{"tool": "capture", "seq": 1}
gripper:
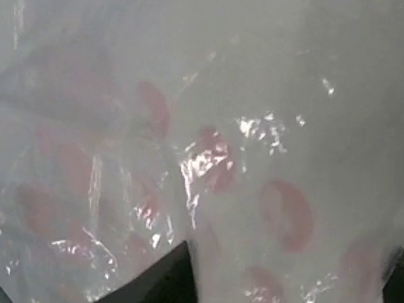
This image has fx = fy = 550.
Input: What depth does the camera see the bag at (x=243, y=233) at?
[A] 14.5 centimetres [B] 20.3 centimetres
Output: B
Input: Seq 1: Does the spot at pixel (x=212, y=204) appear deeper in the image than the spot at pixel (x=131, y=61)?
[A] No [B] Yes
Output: A
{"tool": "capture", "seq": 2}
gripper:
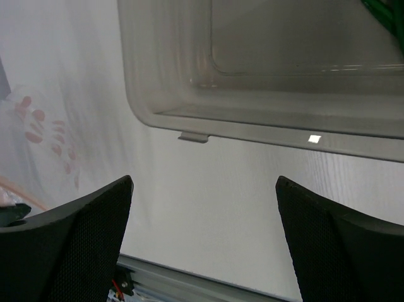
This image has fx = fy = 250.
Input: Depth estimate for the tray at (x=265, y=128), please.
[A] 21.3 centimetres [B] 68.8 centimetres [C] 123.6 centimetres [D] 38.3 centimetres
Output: A
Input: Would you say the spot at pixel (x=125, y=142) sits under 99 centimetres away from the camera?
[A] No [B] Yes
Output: B
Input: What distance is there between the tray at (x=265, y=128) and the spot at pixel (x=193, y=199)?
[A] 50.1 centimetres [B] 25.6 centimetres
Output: B
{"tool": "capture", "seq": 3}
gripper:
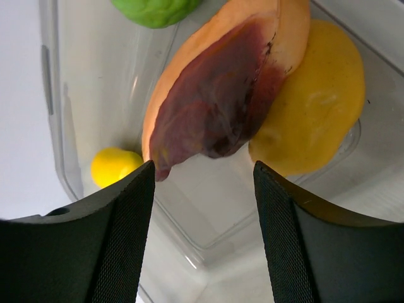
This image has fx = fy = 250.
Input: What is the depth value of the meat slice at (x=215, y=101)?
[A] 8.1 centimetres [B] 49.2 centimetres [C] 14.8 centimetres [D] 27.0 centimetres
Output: C
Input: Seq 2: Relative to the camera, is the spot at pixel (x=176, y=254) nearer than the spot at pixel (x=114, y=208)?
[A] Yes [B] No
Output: B
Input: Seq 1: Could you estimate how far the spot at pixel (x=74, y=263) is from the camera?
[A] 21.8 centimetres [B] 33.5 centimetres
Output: B
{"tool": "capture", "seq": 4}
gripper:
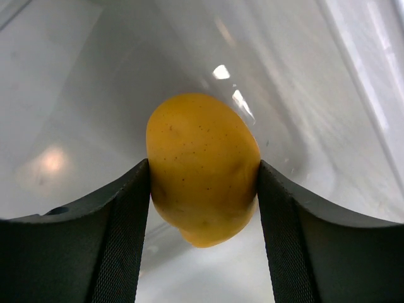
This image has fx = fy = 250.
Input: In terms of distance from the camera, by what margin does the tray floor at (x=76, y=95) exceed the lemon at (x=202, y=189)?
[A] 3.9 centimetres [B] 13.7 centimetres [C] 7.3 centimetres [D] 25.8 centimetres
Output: A
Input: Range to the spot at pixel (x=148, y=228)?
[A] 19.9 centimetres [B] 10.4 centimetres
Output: A
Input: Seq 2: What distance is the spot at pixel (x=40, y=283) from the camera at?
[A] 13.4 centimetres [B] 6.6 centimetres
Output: B
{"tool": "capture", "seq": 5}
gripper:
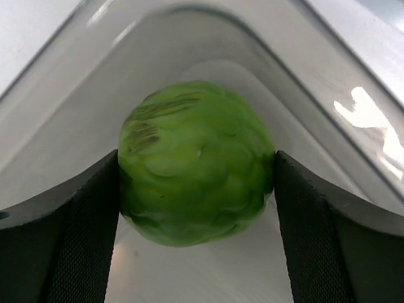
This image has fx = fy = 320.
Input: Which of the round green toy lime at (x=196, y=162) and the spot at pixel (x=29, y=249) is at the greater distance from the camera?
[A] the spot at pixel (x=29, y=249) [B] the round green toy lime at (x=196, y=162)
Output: B
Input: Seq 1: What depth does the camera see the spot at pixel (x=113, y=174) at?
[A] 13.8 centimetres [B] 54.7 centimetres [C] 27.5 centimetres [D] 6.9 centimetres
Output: C
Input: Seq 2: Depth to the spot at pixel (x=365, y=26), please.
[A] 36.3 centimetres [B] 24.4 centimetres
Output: B
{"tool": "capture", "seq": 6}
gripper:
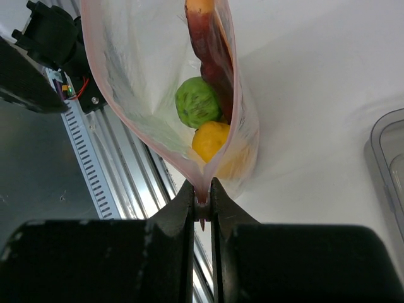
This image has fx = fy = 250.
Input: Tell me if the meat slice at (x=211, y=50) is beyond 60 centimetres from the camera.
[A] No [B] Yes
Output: A
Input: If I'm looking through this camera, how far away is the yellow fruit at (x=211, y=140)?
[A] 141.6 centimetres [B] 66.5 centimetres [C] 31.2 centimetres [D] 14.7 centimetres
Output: C
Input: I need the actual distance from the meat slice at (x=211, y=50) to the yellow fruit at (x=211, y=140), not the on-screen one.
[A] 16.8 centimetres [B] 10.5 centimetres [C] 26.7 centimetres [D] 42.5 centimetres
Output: B
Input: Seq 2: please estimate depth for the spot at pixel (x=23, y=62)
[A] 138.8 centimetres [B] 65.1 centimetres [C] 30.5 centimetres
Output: B
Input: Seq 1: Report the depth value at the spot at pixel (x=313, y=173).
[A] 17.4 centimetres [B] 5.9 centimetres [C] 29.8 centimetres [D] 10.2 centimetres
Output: A
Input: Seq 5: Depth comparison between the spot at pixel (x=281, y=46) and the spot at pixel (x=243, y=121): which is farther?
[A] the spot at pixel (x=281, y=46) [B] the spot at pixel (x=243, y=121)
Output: A
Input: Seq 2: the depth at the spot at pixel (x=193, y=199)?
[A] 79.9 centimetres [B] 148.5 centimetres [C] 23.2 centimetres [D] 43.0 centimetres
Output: D
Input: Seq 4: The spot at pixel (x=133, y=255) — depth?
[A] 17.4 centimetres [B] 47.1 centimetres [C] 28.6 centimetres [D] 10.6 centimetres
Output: D
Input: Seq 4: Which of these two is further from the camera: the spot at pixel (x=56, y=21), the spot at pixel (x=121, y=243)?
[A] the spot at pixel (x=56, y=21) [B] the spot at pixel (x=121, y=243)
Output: A
